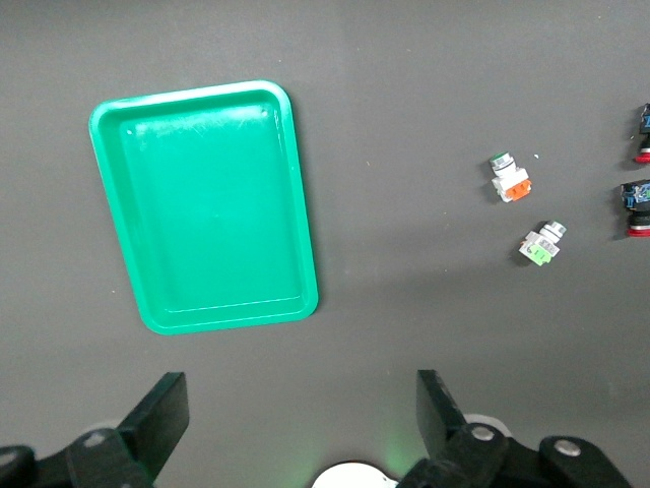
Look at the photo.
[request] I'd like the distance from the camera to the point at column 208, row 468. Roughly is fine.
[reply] 0.69 m
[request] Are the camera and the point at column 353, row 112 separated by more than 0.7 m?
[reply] No
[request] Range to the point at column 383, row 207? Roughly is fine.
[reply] 0.56 m
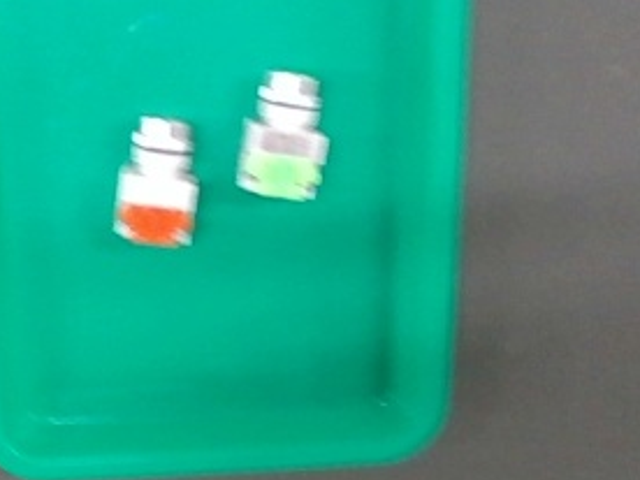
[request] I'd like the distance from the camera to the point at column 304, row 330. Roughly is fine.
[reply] 0.52 m
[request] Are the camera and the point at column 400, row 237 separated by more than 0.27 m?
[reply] Yes
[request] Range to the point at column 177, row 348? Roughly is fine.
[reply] 0.51 m
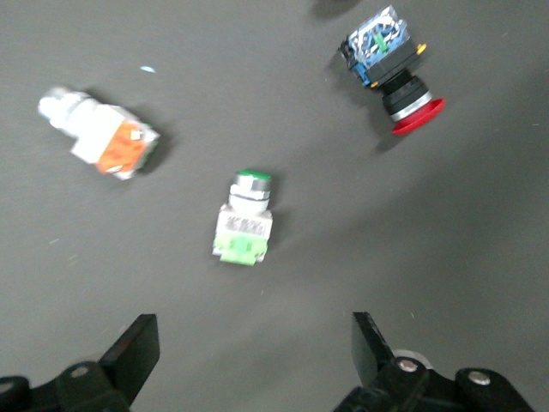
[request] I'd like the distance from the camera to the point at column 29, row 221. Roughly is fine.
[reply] 0.24 m
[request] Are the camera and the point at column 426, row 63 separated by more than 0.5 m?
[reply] No
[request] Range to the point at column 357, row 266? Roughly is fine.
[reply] 0.27 m
